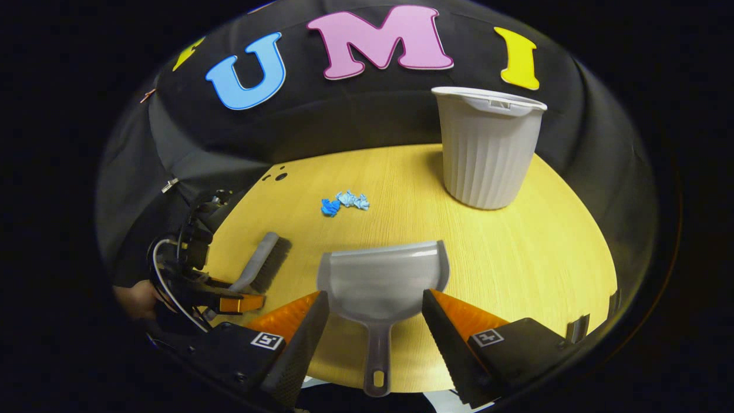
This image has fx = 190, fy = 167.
Where along the depth axis is the white ribbed garbage bin at (x=487, y=149), counting from the camera, in millimetres?
=> 247 mm
Looking at this photo, what's the depth of the spot at (x=245, y=225), in millimetres?
=> 467 mm
What's the z-distance of the broom at (x=261, y=264) from the camera, in millimetres?
=> 298 mm
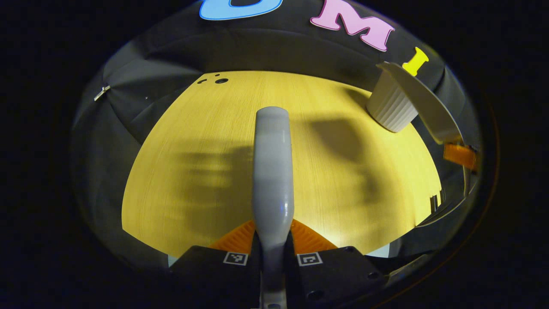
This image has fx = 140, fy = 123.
Where along the depth axis is the small broom at (x=273, y=162), counting from the camera, in millimetres?
=> 91 mm
Looking at this photo, what's the depth of the spot at (x=263, y=127), in millimetres?
=> 105 mm
What's the z-distance of the spot at (x=244, y=244) from the camera, in millimetres?
=> 79 mm
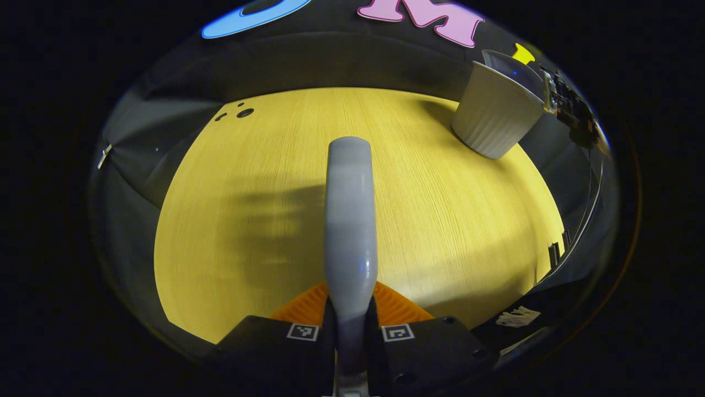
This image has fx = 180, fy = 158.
Where along the depth axis is the spot at (x=351, y=329), counting from the camera, in millimetres?
=> 76 mm
Looking at this photo, what's the depth of the spot at (x=394, y=317), in millimetres?
=> 75 mm
What's the z-distance of the spot at (x=355, y=286) from the camera, in millimetres?
=> 78 mm
